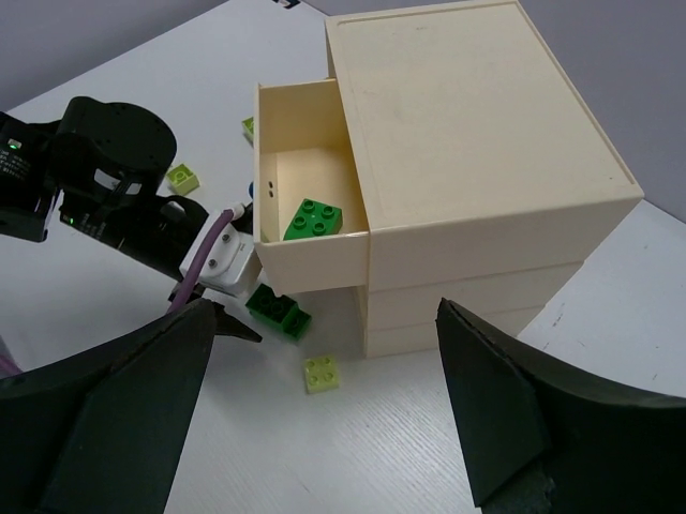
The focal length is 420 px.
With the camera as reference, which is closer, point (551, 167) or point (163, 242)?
point (551, 167)

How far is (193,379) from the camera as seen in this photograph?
0.427 ft

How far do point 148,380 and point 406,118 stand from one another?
25.0cm

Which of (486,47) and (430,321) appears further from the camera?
(430,321)

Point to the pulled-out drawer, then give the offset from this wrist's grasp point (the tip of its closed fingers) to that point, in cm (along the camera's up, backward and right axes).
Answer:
(311, 262), offset (1.7, -11.8, -1.4)

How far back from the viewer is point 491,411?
0.098 metres

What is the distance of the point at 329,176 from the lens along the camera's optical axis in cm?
36.4

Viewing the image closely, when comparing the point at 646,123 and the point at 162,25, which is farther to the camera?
the point at 162,25

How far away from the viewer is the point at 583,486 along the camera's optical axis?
0.064m

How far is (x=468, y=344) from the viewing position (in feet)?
0.381

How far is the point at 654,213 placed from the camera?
0.531 m

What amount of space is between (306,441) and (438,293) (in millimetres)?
205

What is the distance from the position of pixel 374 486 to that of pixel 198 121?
1.847 ft

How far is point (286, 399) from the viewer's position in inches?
16.99

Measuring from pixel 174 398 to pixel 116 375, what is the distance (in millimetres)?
33

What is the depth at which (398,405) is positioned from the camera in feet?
1.395

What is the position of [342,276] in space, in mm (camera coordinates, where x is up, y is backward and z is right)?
(-9, -287, -1)

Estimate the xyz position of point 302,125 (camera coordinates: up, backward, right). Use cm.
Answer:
(11.7, -35.7, -3.5)
